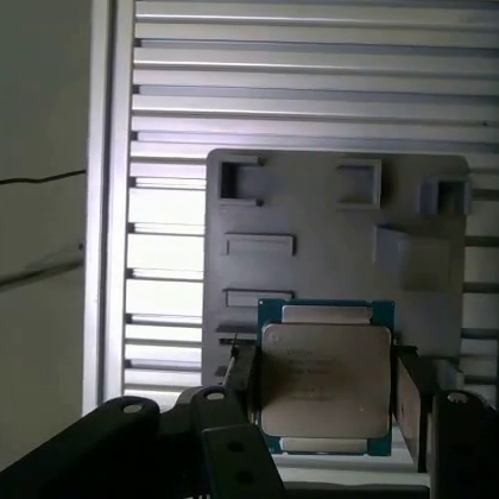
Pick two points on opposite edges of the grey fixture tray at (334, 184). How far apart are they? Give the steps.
True size: about 21.5 cm
Opposite edges: (206, 265), (462, 271)
Size in pixels = sqrt((462 - 206)^2 + (271 - 265)^2) = 256 px
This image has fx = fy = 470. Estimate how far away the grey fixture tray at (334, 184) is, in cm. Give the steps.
Distance from the camera = focal length * true size / size in pixels = 470 * 21.5 / 256 = 39.5 cm
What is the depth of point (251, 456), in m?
0.088
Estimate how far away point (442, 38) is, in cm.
39.2
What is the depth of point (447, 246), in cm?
25.3
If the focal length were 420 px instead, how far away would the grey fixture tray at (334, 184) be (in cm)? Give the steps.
Distance from the camera = focal length * true size / size in pixels = 420 * 21.5 / 256 = 35.3 cm
